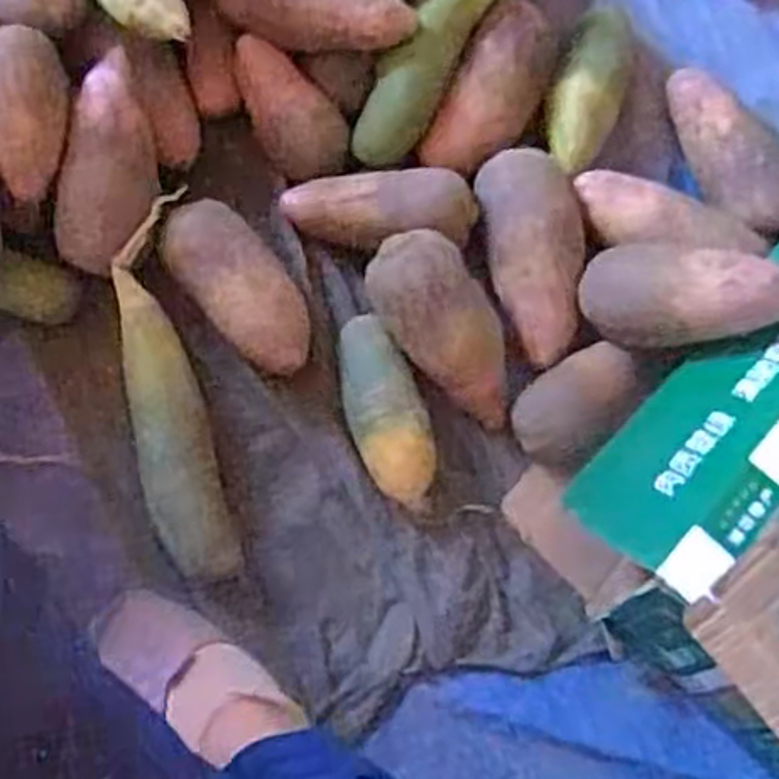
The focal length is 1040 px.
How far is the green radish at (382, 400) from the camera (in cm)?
75.8
